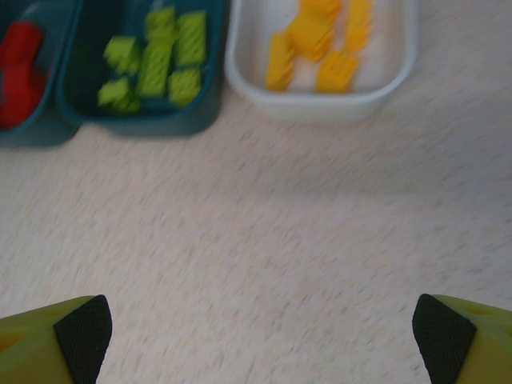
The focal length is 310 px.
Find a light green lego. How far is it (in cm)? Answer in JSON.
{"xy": [190, 54], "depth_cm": 36.0}
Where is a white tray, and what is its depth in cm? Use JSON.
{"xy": [390, 54], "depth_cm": 31.9}
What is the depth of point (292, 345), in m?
0.275
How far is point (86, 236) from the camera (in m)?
0.336
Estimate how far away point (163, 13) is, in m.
0.370
